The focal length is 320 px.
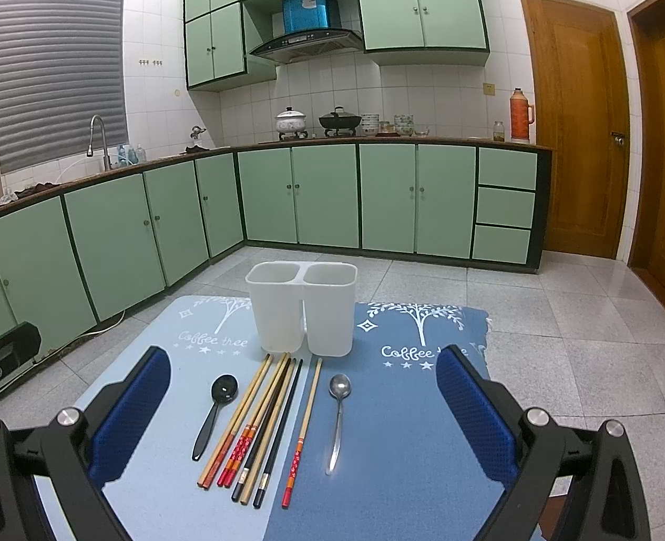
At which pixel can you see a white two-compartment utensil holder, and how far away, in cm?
(302, 308), 44.9 cm

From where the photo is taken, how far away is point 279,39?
1791 mm

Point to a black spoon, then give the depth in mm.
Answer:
(224,390), 383 mm

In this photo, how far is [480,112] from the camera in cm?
195.0

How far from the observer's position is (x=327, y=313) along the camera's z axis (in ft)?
1.422

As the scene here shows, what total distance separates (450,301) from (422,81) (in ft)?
5.219

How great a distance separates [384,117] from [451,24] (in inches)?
36.49

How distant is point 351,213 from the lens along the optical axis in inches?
81.69

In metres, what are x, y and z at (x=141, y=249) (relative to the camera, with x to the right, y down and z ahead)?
(-1.026, -0.107, 1.522)

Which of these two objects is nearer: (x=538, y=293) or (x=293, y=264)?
(x=293, y=264)

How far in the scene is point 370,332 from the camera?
516 mm

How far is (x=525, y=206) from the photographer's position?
1.630 meters

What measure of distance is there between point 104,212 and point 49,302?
0.531 metres

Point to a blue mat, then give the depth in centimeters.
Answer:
(408, 442), 31.6 centimeters

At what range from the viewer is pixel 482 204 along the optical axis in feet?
5.684

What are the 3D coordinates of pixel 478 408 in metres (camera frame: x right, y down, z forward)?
(0.046, 0.042, 0.086)

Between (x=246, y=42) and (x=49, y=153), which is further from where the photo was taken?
(x=246, y=42)

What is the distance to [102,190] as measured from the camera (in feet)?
4.097

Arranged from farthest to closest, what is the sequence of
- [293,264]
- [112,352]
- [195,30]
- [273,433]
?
[195,30]
[112,352]
[293,264]
[273,433]

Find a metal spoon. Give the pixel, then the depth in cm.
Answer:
[338,416], 35.8 cm

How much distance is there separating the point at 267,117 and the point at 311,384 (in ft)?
8.713
